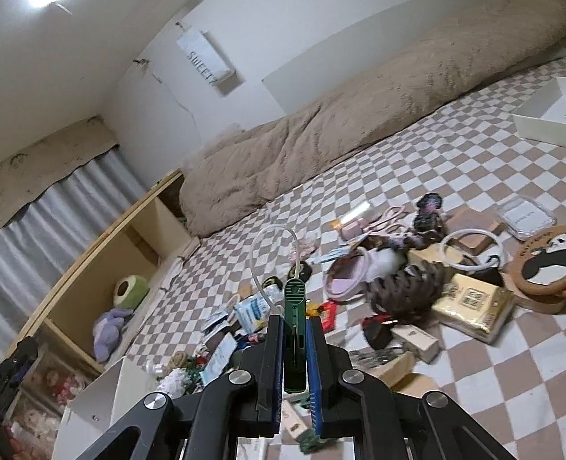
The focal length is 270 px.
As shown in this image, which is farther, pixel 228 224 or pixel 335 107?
pixel 228 224

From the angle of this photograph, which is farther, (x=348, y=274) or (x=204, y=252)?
(x=204, y=252)

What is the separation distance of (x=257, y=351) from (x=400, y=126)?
850 mm

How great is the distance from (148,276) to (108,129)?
2.976 ft

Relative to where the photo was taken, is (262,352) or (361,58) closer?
(262,352)

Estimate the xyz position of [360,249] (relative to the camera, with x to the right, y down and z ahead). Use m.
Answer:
(0.114, 0.028, 0.396)

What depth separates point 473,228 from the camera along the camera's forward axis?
298 mm

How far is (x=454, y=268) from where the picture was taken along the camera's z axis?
10.15 inches

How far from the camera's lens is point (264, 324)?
0.455 metres

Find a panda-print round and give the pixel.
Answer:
(554, 255)

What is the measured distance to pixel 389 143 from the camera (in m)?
0.745

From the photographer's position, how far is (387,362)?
239 millimetres

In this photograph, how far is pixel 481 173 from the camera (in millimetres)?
379

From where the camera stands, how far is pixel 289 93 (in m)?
1.085

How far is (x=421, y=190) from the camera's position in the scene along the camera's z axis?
1.516 feet

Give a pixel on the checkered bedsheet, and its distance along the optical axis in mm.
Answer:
(492, 375), 159 mm

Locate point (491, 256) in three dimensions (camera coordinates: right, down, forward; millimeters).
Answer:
(228, 24, 237)

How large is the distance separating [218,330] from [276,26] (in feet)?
3.764

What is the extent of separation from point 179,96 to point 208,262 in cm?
86.3
